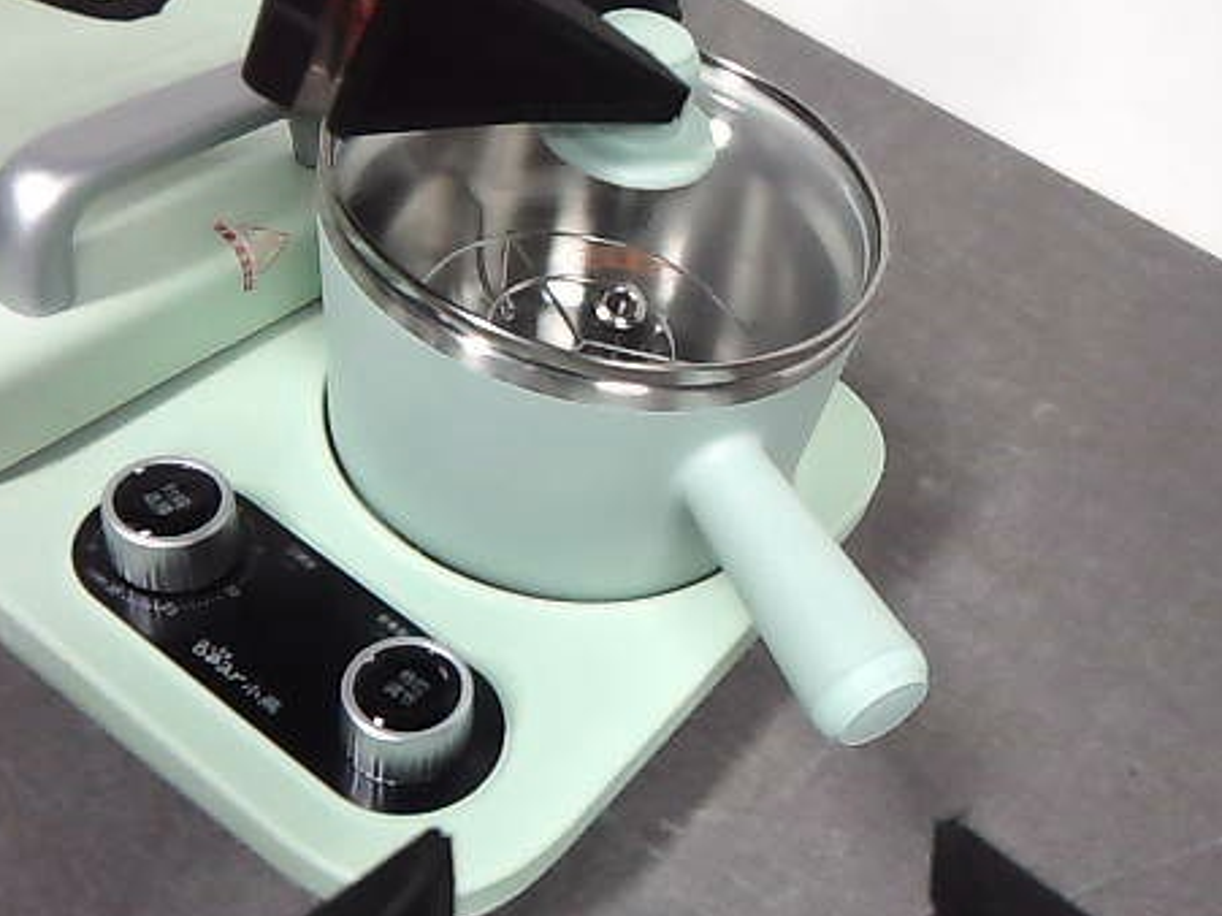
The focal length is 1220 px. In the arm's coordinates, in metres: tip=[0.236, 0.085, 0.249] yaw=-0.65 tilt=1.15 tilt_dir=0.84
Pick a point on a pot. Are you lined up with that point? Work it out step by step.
Pot: pixel (570, 467)
Going straight down, the gripper lands: below the picture
Error right in the picture ≈ -0.014 m
Error up in the picture ≈ 0.175 m
Picture right, in the arm's axes = (cos(yaw), sin(yaw)) = (cos(-0.65), sin(-0.65)) = (0.796, -0.605)
Picture up, in the arm's axes = (-sin(yaw), cos(yaw)) = (0.605, 0.796)
Move = error right * picture right + error up * picture up = -0.014 * (0.796, -0.605) + 0.175 * (0.605, 0.796) = (0.095, 0.148) m
Goal = tip + move = (0.236, 0.085) + (0.095, 0.148) = (0.331, 0.233) m
Length of the move = sqrt(0.095^2 + 0.148^2) = 0.176 m
Lined up (within 0.02 m)? 0.176 >= 0.02, so no
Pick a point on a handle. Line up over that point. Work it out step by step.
Handle: pixel (852, 665)
Going straight down, the gripper lands: below the picture
Error right in the picture ≈ 0.056 m
Error up in the picture ≈ 0.118 m
Picture right, in the arm's axes = (cos(yaw), sin(yaw)) = (cos(-0.65), sin(-0.65)) = (0.796, -0.605)
Picture up, in the arm's axes = (-sin(yaw), cos(yaw)) = (0.605, 0.796)
Move = error right * picture right + error up * picture up = 0.056 * (0.796, -0.605) + 0.118 * (0.605, 0.796) = (0.116, 0.060) m
Goal = tip + move = (0.236, 0.085) + (0.116, 0.060) = (0.352, 0.145) m
Length of the move = sqrt(0.116^2 + 0.060^2) = 0.131 m
Lined up to begin with (within 0.02 m)? 0.131 >= 0.02, so no
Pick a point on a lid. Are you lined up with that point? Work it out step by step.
Lid: pixel (535, 250)
Going straight down, the gripper lands: below the picture
Error right in the picture ≈ -0.033 m
Error up in the picture ≈ 0.279 m
Picture right, in the arm's axes = (cos(yaw), sin(yaw)) = (cos(-0.65), sin(-0.65)) = (0.796, -0.605)
Picture up, in the arm's axes = (-sin(yaw), cos(yaw)) = (0.605, 0.796)
Move = error right * picture right + error up * picture up = -0.033 * (0.796, -0.605) + 0.279 * (0.605, 0.796) = (0.143, 0.242) m
Goal = tip + move = (0.236, 0.085) + (0.143, 0.242) = (0.379, 0.327) m
Length of the move = sqrt(0.143^2 + 0.242^2) = 0.281 m
Lined up (within 0.02 m)? 0.281 >= 0.02, so no
